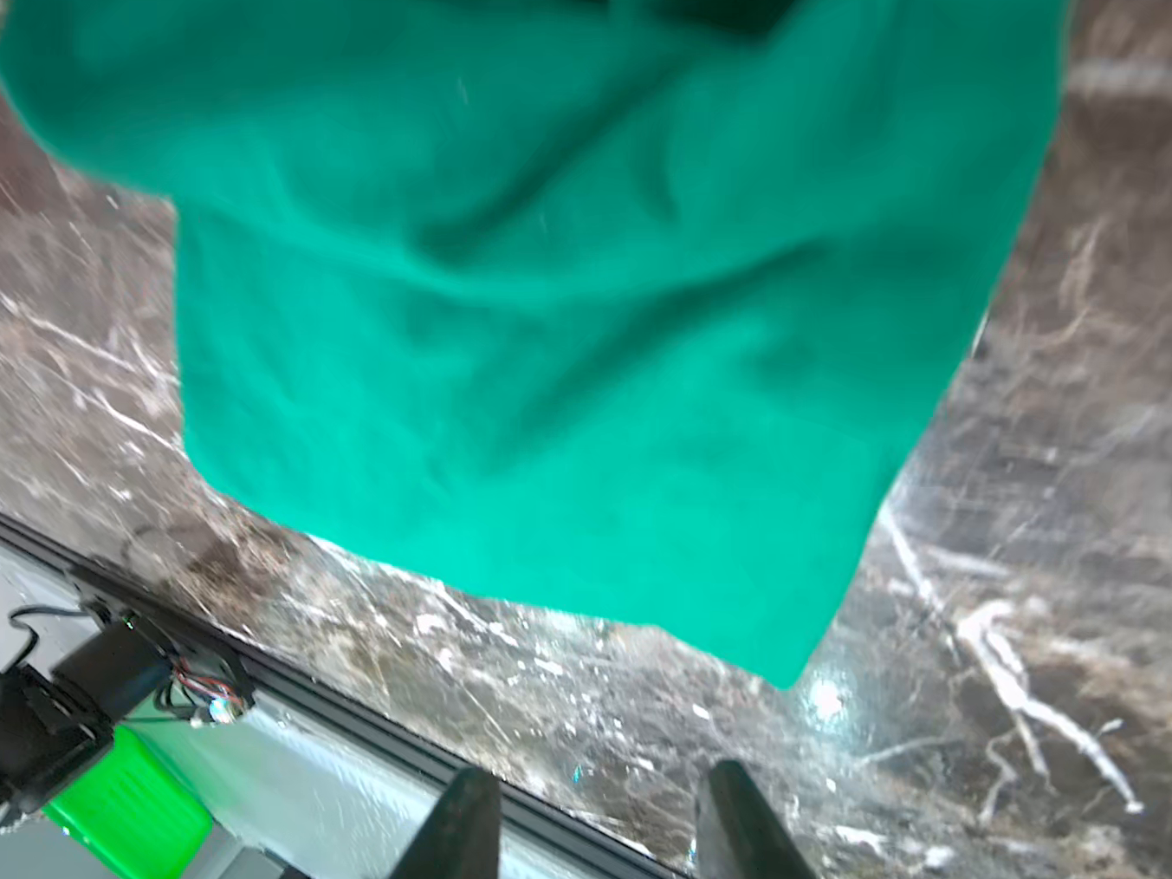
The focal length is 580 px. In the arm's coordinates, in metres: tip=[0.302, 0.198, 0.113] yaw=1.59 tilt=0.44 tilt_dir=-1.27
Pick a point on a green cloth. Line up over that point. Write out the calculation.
Green cloth: at (603, 207)
Spot straight below the gripper: (714, 530)
Gap right in the image ≈ -0.019 m
Gap up in the image ≈ 0.075 m
Image right, in the arm's axes = (cos(yaw), sin(yaw)) = (cos(1.59), sin(1.59)) = (-0.019, 1.000)
Image up, in the arm's axes = (-sin(yaw), cos(yaw)) = (-1.000, -0.019)
Move = gap right · image right + gap up · image up = -0.019 · (-0.019, 1.000) + 0.075 · (-1.000, -0.019) = (-0.075, -0.020) m
Goal = tip + move = (0.302, 0.198) + (-0.075, -0.020) = (0.227, 0.178) m
Length of the move = √((-0.075)² + (-0.020)²) = 0.078 m
Lined up before moving (within 0.02 m)? 0.078 ≥ 0.02, so no
